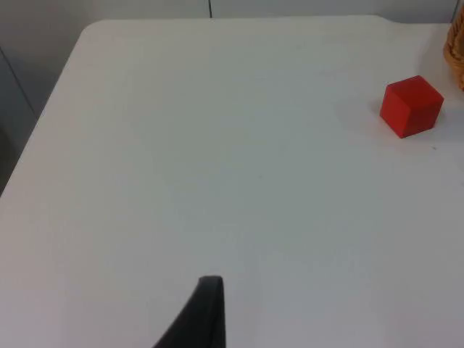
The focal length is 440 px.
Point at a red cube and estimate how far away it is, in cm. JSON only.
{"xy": [411, 106], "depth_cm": 51.0}
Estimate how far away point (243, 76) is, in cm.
64.4
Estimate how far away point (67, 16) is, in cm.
76.1
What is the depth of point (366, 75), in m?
0.636
